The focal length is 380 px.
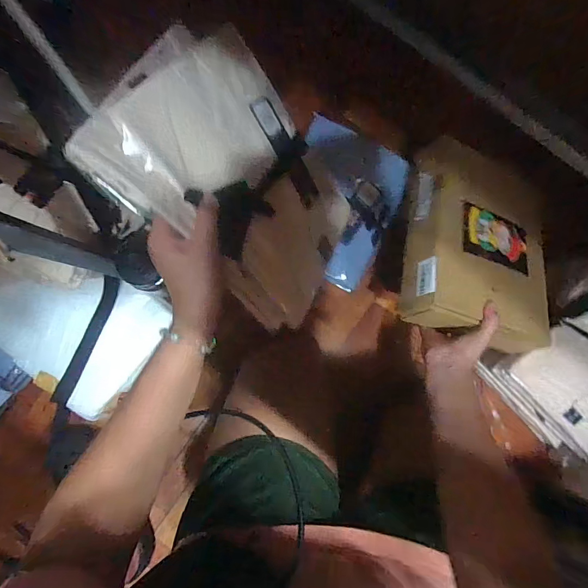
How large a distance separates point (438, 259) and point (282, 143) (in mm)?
248

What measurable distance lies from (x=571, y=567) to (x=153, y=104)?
90.1 centimetres

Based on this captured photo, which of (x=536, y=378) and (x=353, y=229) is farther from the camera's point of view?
(x=353, y=229)

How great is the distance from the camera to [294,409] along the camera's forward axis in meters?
0.610

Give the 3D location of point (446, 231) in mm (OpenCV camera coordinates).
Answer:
(205, -85, 517)

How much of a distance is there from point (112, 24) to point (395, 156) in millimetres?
771

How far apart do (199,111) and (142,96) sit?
2.08 inches

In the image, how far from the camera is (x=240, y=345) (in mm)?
608

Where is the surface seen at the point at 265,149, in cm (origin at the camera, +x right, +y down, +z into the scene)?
(-2.9, -14.5, 38.5)

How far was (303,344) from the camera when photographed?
0.649 metres

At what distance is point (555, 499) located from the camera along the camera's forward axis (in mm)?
679

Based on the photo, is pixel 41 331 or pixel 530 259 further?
pixel 41 331

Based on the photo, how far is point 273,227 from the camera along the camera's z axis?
1.262 ft

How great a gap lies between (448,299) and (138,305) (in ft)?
1.746

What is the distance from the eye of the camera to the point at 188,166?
0.321m

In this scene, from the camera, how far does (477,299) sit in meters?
0.510

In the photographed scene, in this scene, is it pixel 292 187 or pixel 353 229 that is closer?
pixel 292 187

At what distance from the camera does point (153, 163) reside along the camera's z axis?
0.302 m

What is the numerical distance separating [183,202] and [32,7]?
2.383 feet

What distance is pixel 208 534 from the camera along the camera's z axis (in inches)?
16.19

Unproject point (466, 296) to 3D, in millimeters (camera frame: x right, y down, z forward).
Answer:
(228, 3, 508)

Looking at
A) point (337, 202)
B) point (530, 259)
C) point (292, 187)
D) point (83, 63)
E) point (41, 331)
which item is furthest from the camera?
point (83, 63)

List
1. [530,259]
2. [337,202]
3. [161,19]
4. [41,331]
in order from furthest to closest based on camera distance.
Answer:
[161,19]
[41,331]
[530,259]
[337,202]
